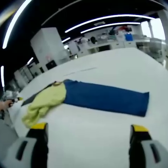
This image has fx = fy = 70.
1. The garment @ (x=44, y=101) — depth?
32.4 centimetres
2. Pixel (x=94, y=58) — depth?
73.2 centimetres
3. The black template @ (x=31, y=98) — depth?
50.7 centimetres
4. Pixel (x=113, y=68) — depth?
39.3 centimetres
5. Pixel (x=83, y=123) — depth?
18.2 centimetres
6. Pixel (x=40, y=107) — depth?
28.1 centimetres
